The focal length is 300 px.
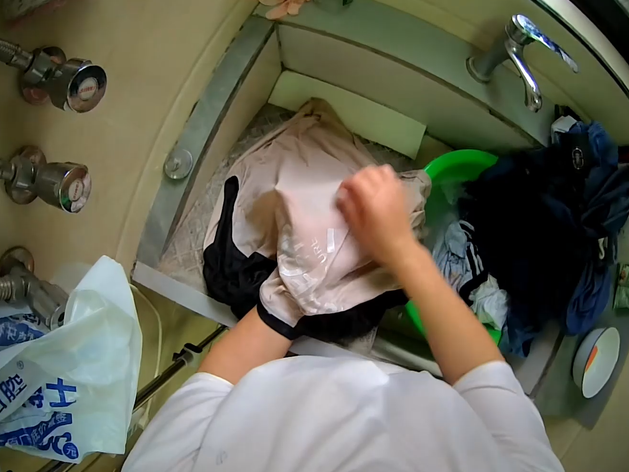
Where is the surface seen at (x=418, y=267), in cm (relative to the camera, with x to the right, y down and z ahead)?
(12.8, 3.7, 34.4)

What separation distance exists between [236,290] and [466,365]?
0.311 metres

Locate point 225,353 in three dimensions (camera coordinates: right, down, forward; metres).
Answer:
(-0.107, 0.142, 0.323)

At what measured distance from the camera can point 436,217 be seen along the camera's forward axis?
1.884ft

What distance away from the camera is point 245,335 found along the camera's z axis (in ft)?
1.097

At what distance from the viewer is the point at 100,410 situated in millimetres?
162

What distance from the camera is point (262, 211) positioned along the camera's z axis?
1.356ft

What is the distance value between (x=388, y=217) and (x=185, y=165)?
0.951 feet

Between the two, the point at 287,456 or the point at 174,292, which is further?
the point at 174,292

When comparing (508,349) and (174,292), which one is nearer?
(174,292)

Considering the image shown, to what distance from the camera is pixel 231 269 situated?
39.9 centimetres

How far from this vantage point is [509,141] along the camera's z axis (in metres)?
0.515

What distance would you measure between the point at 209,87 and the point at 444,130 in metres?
0.488

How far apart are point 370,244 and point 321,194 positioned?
8.8 cm

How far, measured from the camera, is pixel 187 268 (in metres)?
0.400

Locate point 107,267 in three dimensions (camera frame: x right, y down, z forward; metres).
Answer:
(-0.157, 0.022, 0.183)

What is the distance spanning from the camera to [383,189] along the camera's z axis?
34.9 cm

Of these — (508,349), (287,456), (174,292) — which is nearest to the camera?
(287,456)

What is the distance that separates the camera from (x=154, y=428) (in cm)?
18.8

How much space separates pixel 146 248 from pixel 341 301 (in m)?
0.292

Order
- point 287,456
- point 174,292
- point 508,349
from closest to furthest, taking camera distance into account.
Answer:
point 287,456 < point 174,292 < point 508,349

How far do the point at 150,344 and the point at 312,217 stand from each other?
43.5 centimetres
